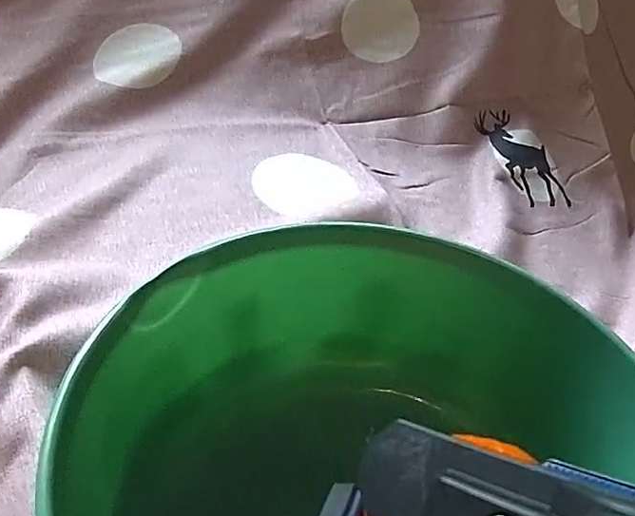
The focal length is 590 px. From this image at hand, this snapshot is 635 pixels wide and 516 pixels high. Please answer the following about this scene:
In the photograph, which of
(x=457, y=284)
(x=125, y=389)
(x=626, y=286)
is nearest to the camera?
(x=125, y=389)

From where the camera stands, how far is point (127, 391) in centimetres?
17.3

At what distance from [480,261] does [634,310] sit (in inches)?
7.69

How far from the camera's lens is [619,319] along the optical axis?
13.40 inches

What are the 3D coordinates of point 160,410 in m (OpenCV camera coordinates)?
(-0.057, 0.050, 0.194)

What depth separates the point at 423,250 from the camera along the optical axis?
218 millimetres

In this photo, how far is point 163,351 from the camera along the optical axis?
18.7 centimetres

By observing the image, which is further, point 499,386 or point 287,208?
point 287,208

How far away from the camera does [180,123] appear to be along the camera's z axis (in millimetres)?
389

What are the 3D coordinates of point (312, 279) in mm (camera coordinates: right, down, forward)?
(-2, 8, 220)

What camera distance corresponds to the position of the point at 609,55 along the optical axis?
0.486 m

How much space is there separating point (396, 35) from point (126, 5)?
221mm

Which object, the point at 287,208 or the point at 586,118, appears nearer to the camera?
the point at 287,208

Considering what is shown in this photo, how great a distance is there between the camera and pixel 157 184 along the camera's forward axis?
336mm

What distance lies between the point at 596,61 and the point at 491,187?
0.658ft

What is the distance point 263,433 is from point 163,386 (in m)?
0.048

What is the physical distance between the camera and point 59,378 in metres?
0.200

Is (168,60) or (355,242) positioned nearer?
(355,242)

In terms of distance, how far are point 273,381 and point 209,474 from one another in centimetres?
4.8

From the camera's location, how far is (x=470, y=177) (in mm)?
422

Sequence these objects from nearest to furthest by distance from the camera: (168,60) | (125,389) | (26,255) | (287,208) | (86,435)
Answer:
(86,435)
(125,389)
(26,255)
(287,208)
(168,60)

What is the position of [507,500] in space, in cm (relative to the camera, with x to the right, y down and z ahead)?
(2.4, 3.1, 6.8)

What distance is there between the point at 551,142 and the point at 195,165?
0.294m
